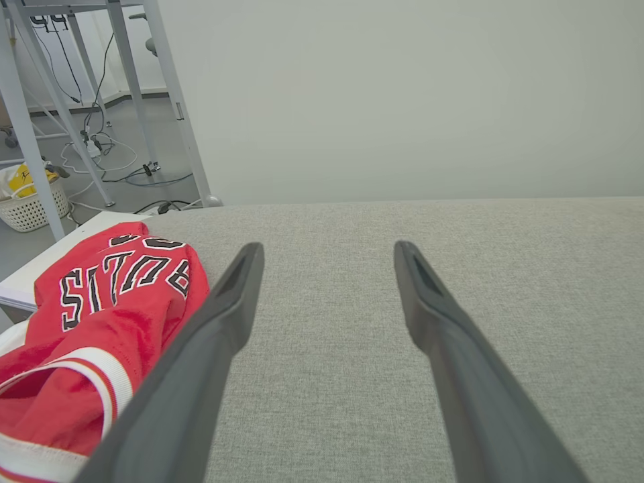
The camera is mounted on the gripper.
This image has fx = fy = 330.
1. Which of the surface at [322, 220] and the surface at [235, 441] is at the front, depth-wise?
the surface at [235, 441]
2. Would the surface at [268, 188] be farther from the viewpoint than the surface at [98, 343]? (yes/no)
yes
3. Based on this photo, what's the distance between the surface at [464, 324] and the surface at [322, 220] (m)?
0.359 m
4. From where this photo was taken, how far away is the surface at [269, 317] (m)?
0.297 m
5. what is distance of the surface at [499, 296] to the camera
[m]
0.299 m
